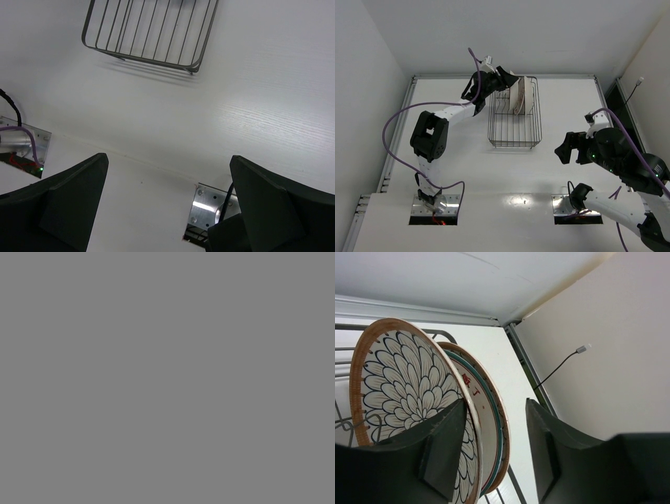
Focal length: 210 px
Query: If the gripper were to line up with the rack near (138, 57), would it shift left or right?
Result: Left.
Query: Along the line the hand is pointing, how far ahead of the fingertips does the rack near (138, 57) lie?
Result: Approximately 29 centimeters.
